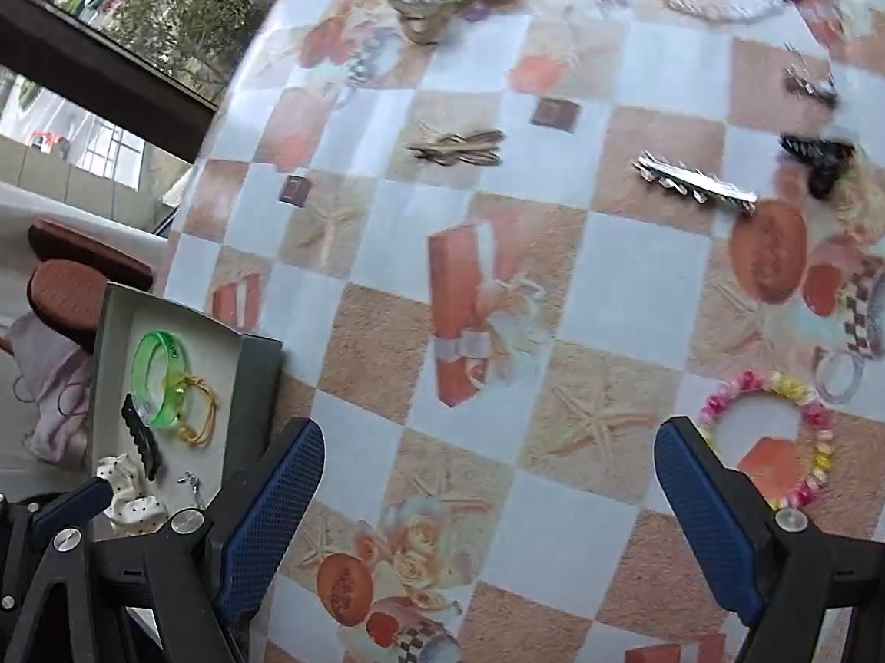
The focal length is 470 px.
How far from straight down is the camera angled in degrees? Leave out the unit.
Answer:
25
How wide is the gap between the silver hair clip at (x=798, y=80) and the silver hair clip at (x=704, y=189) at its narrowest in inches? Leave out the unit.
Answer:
3
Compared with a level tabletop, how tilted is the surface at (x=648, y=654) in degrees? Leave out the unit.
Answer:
0
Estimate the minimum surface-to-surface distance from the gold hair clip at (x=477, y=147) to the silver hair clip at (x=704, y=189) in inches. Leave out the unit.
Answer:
3
